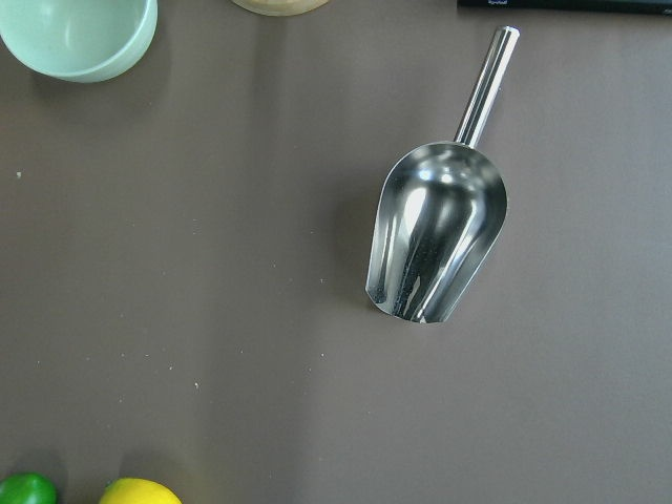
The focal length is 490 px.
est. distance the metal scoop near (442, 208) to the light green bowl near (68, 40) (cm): 36.8
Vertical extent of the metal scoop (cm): 5.7
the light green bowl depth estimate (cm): 44.0
